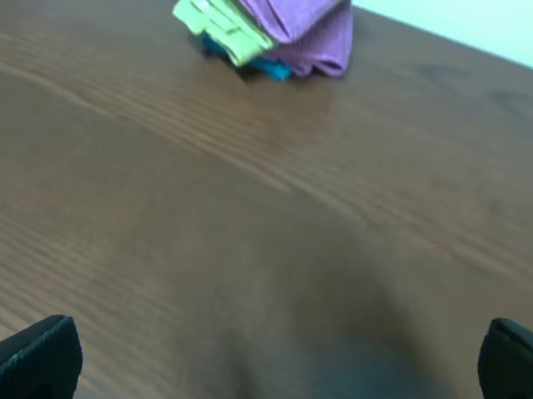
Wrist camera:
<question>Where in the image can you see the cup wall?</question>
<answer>Not in this picture.</answer>
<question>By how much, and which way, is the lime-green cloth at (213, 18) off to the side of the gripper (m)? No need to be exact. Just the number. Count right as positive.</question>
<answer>-0.06</answer>
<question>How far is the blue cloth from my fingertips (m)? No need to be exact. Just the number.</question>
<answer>0.37</answer>
